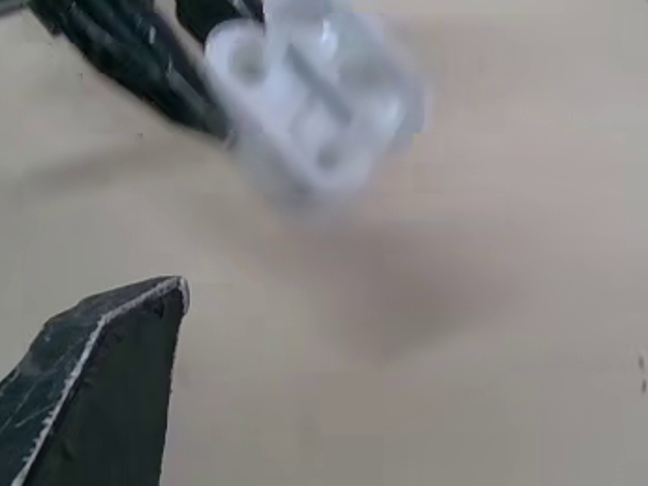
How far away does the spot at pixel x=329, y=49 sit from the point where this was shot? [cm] 17.5
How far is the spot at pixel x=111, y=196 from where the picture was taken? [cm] 23.6
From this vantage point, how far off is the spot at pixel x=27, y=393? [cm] 6.9
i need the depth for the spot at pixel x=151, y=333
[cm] 9.1
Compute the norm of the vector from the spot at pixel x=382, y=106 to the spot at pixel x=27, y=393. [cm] 11.9
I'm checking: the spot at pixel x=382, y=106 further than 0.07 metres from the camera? Yes.
